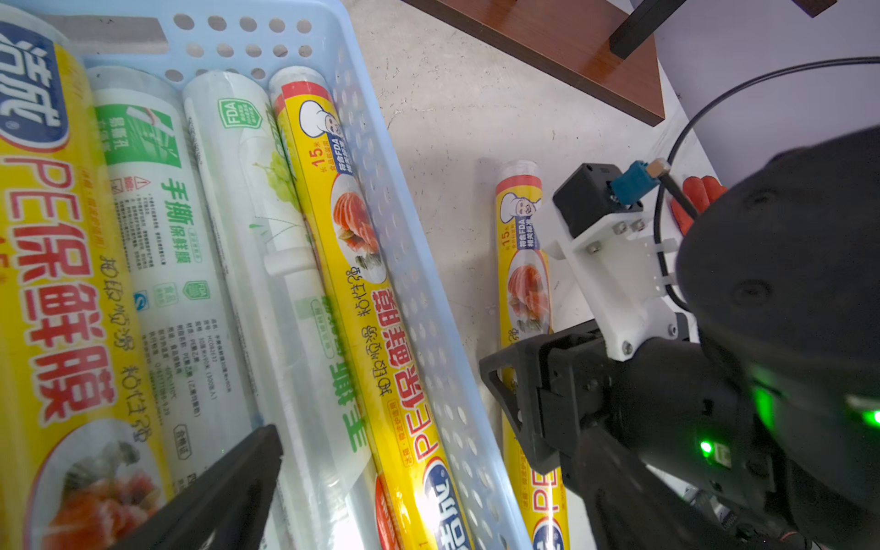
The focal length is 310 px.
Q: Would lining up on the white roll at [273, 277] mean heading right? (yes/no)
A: no
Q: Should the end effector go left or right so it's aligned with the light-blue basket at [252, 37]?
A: left
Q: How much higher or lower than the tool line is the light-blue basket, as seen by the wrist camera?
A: up by 12.1 centimeters
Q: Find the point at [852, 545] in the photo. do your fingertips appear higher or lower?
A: higher
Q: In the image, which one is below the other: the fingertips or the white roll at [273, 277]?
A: the fingertips
